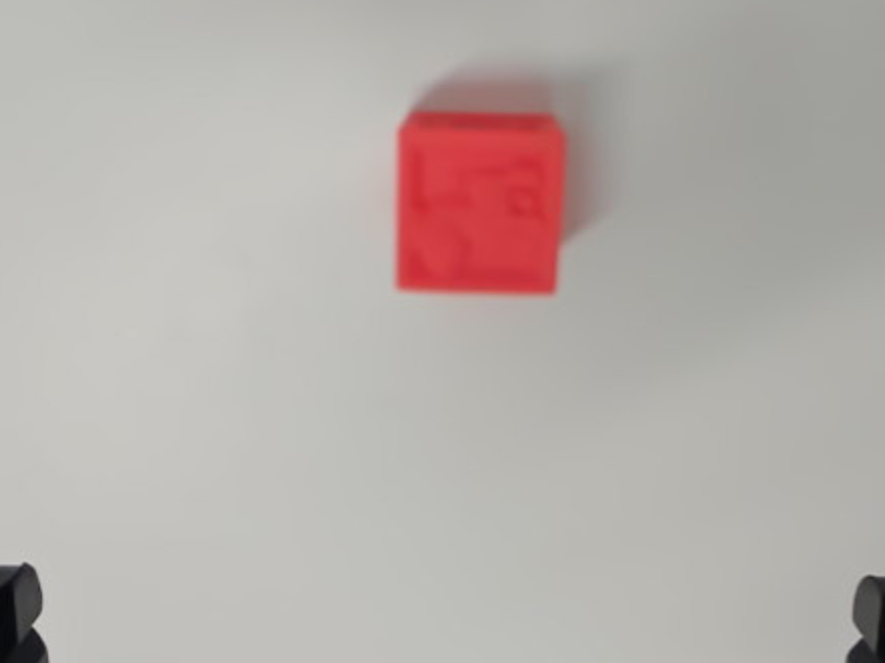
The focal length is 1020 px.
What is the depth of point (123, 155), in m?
0.379
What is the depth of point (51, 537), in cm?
42.6
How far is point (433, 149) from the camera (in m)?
0.327
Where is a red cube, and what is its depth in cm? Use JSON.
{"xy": [481, 175], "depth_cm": 33.0}
